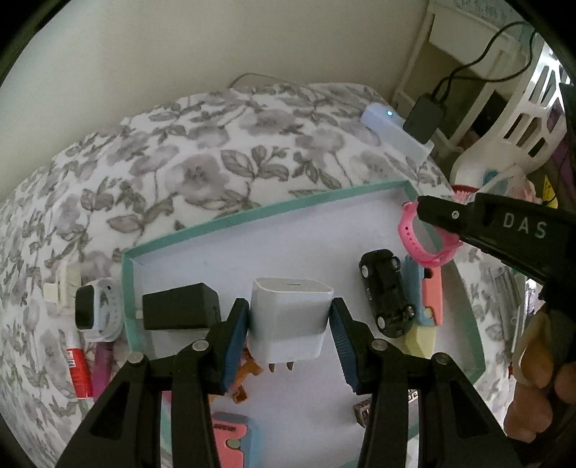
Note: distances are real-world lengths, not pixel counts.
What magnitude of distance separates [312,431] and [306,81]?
529mm

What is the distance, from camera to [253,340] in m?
0.109

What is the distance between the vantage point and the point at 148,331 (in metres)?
0.153

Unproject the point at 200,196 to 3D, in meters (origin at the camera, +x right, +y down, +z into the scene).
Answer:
(-0.088, -0.053, 0.211)

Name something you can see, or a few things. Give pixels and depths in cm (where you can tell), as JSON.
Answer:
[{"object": "white charger", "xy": [288, 316], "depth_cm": 10.5}, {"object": "flowered bed cover", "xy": [202, 151], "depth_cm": 23.7}, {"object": "watch", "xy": [96, 306]}, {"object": "black adapter", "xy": [179, 311], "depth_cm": 13.0}, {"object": "white power strip", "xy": [396, 133], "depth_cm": 25.9}, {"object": "teal-rimmed tray", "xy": [251, 216], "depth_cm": 18.1}]

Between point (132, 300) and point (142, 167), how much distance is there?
0.566 feet

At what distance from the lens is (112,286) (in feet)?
0.550

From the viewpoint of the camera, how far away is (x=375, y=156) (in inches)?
10.18

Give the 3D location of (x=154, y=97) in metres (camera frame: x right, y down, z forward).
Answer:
(-0.244, -0.278, 0.283)

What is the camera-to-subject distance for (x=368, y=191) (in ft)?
0.683

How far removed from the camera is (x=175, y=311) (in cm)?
13.0

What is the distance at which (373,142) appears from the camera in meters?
0.271

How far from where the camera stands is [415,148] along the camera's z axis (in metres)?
0.254

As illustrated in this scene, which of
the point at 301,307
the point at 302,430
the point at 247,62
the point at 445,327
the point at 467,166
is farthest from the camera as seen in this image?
the point at 247,62

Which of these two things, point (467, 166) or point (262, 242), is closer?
point (262, 242)

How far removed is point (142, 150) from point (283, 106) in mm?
215

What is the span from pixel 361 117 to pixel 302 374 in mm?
342

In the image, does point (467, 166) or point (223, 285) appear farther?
point (467, 166)
